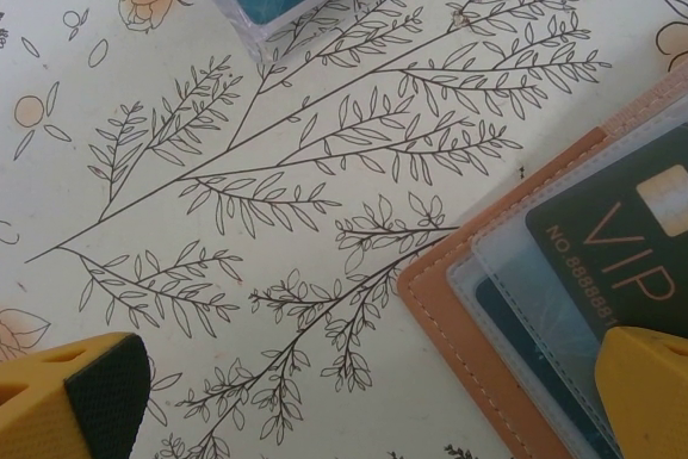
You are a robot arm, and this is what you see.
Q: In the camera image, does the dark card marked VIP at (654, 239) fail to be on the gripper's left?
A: yes
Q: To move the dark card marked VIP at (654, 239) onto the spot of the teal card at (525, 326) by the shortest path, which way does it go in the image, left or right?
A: left
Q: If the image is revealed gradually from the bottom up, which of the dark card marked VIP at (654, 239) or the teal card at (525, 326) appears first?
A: the teal card
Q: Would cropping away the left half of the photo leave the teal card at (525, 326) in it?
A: yes
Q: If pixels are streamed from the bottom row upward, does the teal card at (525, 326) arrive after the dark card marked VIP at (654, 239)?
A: no
